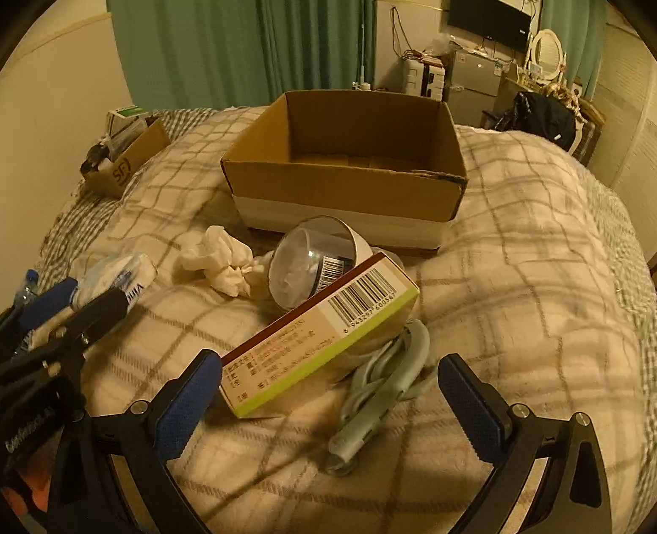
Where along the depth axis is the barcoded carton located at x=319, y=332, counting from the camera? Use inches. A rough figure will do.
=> It's 5 in away.
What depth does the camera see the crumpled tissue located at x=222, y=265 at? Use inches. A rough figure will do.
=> Close to 9 in.
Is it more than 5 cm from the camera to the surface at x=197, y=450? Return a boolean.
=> True
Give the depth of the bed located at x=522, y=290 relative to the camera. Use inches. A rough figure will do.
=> 6 in.
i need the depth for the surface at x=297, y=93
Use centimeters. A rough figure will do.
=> 30 cm, roughly.
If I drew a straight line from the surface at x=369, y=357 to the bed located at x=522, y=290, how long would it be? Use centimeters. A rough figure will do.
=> It's about 13 cm.
